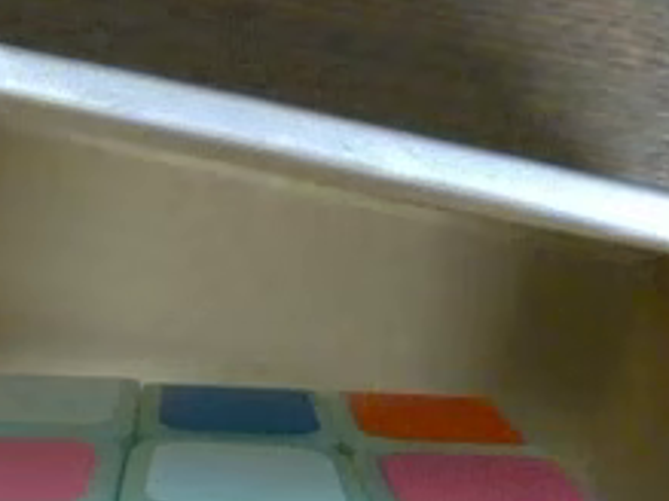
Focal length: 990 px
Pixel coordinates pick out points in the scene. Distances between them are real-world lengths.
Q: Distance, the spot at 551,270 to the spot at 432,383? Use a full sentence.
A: As the crow flies, the spot at 551,270 to the spot at 432,383 is 1.0 inches.
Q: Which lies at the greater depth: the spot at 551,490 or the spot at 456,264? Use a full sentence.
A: When the spot at 551,490 and the spot at 456,264 are compared by camera distance, the farther is the spot at 456,264.
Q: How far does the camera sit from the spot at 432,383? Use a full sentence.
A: From where the picture was taken, the spot at 432,383 is about 6.7 inches away.
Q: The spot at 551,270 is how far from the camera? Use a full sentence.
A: The distance between the lens and the spot at 551,270 is 6.7 inches.
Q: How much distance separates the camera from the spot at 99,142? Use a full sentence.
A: The distance between the lens and the spot at 99,142 is 6.4 inches.
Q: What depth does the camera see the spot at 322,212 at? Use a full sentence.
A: Looking through the camera, the spot at 322,212 is about 6.6 inches away.
